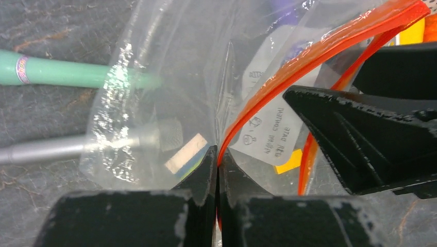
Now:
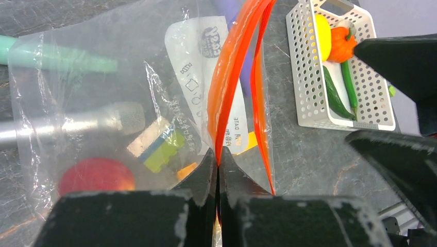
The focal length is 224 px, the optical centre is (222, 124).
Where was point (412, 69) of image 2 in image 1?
moved
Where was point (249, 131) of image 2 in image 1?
[296, 148]
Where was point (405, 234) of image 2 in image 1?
out of view
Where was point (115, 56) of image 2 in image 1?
[161, 70]
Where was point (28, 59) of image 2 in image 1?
[88, 81]
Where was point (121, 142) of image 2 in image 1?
[160, 158]
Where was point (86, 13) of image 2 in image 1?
[137, 29]
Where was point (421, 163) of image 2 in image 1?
moved
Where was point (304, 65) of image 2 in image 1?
hidden
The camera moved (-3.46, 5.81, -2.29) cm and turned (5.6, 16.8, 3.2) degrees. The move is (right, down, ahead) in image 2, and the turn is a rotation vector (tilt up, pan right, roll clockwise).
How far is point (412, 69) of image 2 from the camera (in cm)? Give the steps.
Match in image 1: it moved, so can't triangulate
Depth by eye ≈ 17.0 cm
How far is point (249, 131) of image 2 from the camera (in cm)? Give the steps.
Match in image 1: (296, 148)
Lens distortion: small
Corrected for the turn = (296, 148) rotated by (-5.6, -16.8, -3.2) degrees = (230, 167)
Shift in y = 167 - 131 = 36 px
Pixels from centre = 167 - 124 = 43 px
Depth = (focal length × move down - pixels from centre × move ahead) / shift = (224 × 5.81 - 43 × (-2.29)) / 36 = (1301.44 - (-98.47)) / 36 = 1399.91 / 36 = 38.9 cm
